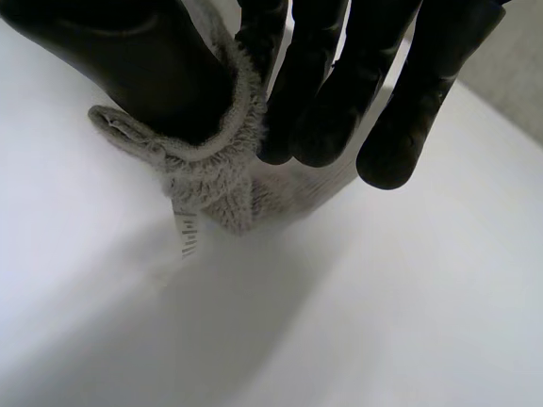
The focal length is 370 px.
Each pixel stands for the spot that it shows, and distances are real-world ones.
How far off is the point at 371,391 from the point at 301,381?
0.194ft

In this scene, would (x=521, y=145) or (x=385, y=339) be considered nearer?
(x=385, y=339)

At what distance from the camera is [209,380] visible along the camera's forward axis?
0.862 feet

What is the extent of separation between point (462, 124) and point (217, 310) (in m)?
0.433

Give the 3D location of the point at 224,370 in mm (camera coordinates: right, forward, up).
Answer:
(-33, 269, -120)

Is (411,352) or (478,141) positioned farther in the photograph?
(478,141)

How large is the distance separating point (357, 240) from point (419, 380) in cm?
12.5

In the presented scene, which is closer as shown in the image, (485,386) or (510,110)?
(485,386)

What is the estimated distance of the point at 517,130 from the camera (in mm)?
574

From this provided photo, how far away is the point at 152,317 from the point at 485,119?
543mm

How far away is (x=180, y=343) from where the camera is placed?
268mm

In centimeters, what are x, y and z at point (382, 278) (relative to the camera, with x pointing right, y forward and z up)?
(10.1, 34.1, -6.8)

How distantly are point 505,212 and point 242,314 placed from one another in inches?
13.59

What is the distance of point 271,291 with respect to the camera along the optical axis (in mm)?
305

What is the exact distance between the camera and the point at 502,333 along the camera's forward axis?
35.6 cm

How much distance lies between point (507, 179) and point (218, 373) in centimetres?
43.2

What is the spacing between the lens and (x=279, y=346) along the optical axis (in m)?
0.288

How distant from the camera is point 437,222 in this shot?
0.394 metres

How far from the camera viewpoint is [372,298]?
12.97 inches

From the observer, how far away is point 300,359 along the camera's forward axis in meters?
0.288

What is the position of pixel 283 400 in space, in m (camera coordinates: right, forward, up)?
(0.009, 0.272, -0.143)
